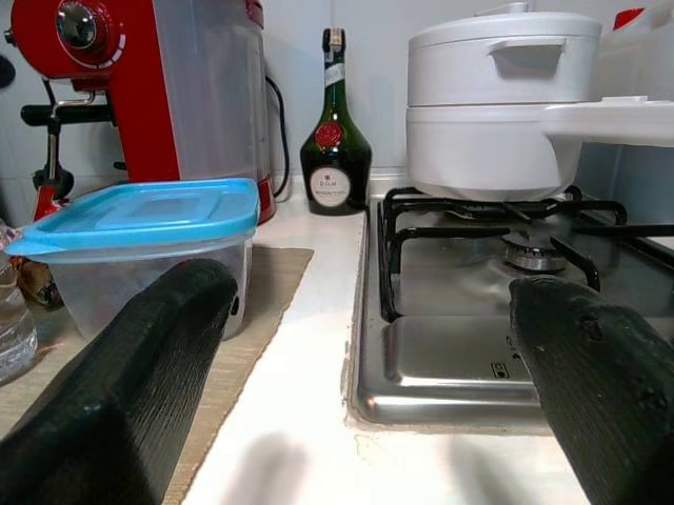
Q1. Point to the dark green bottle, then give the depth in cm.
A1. [334, 132], 55.1cm

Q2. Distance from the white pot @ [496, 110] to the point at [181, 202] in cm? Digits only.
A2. 29.5

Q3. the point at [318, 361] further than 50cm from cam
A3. no

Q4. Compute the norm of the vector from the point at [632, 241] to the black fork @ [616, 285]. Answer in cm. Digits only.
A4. not visible

